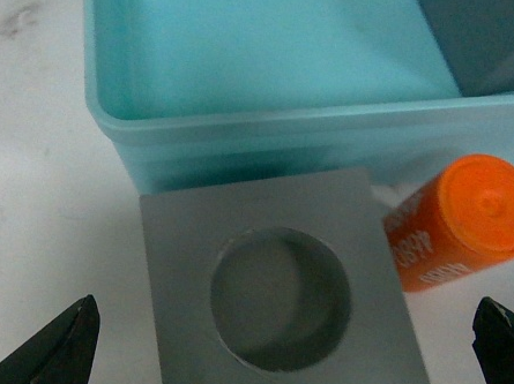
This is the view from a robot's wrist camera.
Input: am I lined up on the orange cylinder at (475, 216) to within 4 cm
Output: no
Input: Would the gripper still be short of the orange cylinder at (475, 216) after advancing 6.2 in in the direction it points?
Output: no
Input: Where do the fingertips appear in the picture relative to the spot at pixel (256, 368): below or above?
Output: above
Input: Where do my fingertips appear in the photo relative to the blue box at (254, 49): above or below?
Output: below
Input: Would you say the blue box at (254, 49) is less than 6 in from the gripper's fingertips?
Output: no
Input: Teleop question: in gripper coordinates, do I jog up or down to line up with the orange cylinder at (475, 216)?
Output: down
